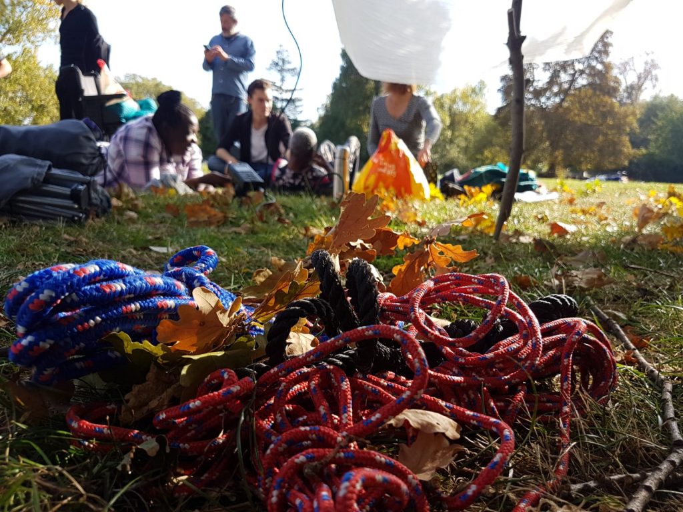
straight-line distance the orange plastic bag at pixel column 393, row 171 to the person sitting on grass at pixel column 159, row 148 (m):
1.58
the person sitting on grass at pixel column 159, row 148 distance from viewpoint (m):
4.12
distance camera to the orange plastic bag at pixel column 393, row 171 (m):
3.69
depth of the spot at column 240, row 351 (m):
1.52
the spot at column 133, row 165 range from camera (m):
4.04
depth to the spot at column 476, row 373 (m):
1.55
camera depth of the spot at column 204, row 341 (m):
1.52
